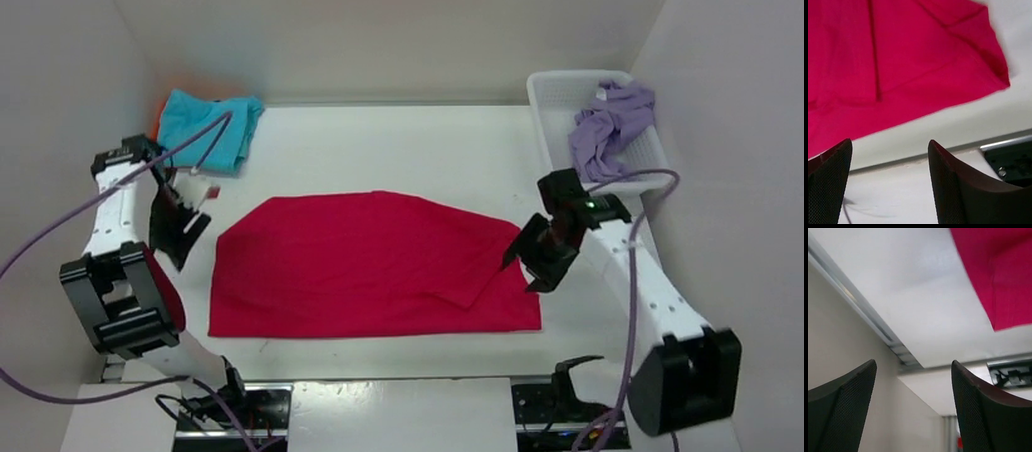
the red cloth at (855, 59) depth (cm) = 23.3
sideways alignment to the red cloth at (855, 59) (cm) = 4.2 left
